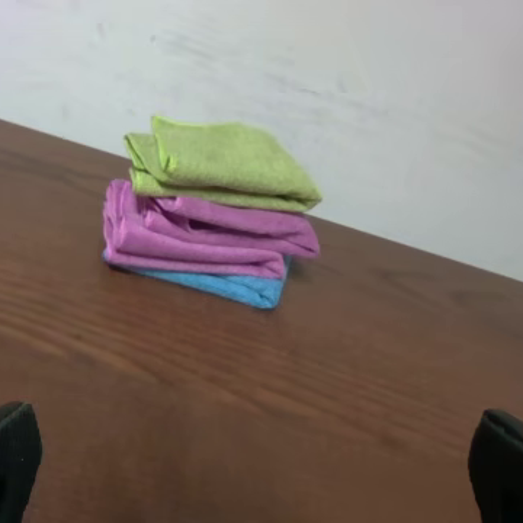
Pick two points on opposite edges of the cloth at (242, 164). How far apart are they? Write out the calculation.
Physical size: about 15.2 cm
Endpoints: (129, 154), (304, 171)
Apparent size = sqrt((304 - 129)^2 + (171 - 154)^2) = 176 px
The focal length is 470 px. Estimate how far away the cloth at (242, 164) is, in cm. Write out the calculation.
Distance from the camera = focal length * physical size / apparent size = 470 * 15.2 / 176 = 40.6 cm
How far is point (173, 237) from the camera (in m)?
0.378
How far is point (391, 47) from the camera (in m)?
0.551
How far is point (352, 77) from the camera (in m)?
0.570
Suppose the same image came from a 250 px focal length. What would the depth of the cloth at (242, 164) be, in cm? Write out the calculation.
Distance from the camera = focal length * physical size / apparent size = 250 * 15.2 / 176 = 21.6 cm
